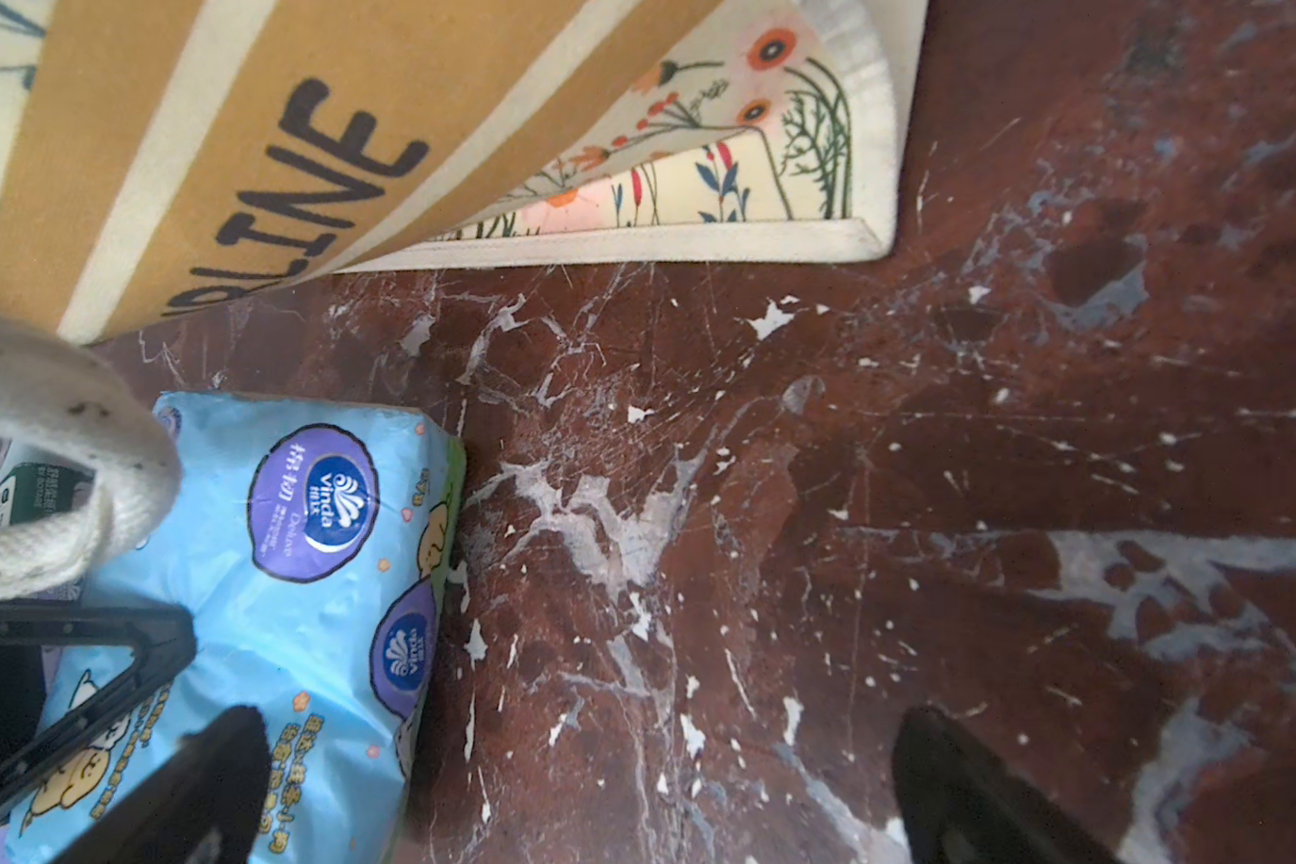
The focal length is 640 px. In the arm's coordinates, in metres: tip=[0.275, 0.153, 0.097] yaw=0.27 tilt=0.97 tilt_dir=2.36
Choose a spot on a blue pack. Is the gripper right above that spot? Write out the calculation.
Blue pack: at (298, 546)
Going straight down, the gripper lands at: (781, 684)
Error right in the image ≈ -0.128 m
Error up in the image ≈ 0.033 m
Image right, in the arm's axes = (cos(yaw), sin(yaw)) = (cos(0.27), sin(0.27)) = (0.964, 0.267)
Image up, in the arm's axes = (-sin(yaw), cos(yaw)) = (-0.267, 0.964)
Move = error right × image right + error up × image up = -0.128 × (0.964, 0.267) + 0.033 × (-0.267, 0.964) = (-0.132, -0.002) m
New position = tip + move = (0.275, 0.153) + (-0.132, -0.002) = (0.143, 0.151) m
Distance to move = √((-0.132)² + (-0.002)²) = 0.132 m
Lined up (within 0.02 m)? 0.132 ≥ 0.02, so no
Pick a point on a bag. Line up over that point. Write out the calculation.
Bag: at (109, 68)
Going straight down, the gripper lands at: (781, 684)
Error right in the image ≈ -0.055 m
Error up in the image ≈ 0.099 m
Image right, in the arm's axes = (cos(yaw), sin(yaw)) = (cos(0.27), sin(0.27)) = (0.964, 0.267)
Image up, in the arm's axes = (-sin(yaw), cos(yaw)) = (-0.267, 0.964)
Move = error right × image right + error up × image up = -0.055 × (0.964, 0.267) + 0.099 × (-0.267, 0.964) = (-0.079, 0.081) m
New position = tip + move = (0.275, 0.153) + (-0.079, 0.081) = (0.196, 0.234) m
Distance to move = √((-0.079)² + 0.081²) = 0.113 m
Already lined up (within 0.02 m)? 0.113 ≥ 0.02, so no
